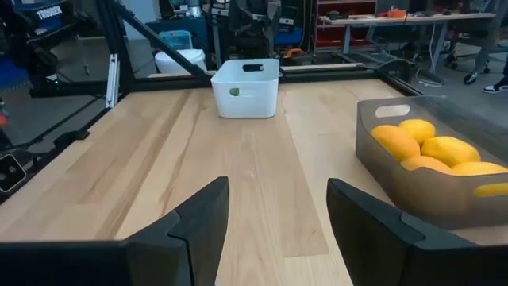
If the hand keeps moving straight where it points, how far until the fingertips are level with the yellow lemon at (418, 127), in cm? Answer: Approx. 26.7 centimeters
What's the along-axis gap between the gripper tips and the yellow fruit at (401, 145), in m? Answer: Approx. 0.219 meters
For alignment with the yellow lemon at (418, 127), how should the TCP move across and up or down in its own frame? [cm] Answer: Right 23.1 centimeters and down 5.3 centimeters
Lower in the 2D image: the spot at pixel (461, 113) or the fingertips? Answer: The fingertips
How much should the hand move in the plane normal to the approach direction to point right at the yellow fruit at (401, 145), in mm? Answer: Right 182 millimeters and down 63 millimeters
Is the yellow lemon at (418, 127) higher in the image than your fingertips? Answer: Yes
